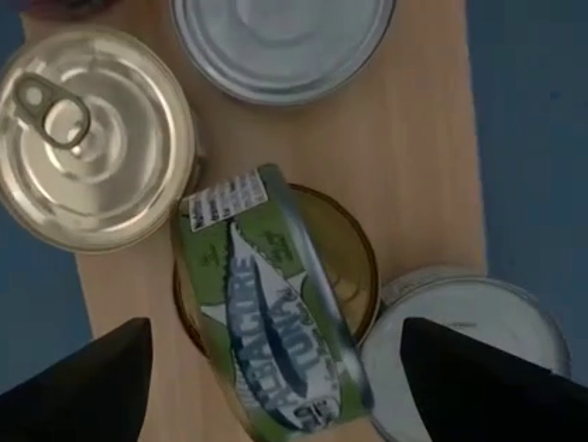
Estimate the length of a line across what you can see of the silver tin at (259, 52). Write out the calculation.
True size ≈ 6.5 cm
Edge pixels: (188, 52), (371, 52)
Size in pixels = 371 - 188 = 183 px
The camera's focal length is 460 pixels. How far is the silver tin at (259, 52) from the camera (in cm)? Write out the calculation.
Depth = focal length * true size / size in pixels = 460 * 6.5 / 183 = 16.3 cm
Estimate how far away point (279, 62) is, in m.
0.156
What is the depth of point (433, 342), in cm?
9.1
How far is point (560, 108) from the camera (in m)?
0.230
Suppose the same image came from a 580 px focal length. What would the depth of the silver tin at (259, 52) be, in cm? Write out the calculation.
Depth = focal length * true size / size in pixels = 580 * 6.5 / 183 = 20.6 cm
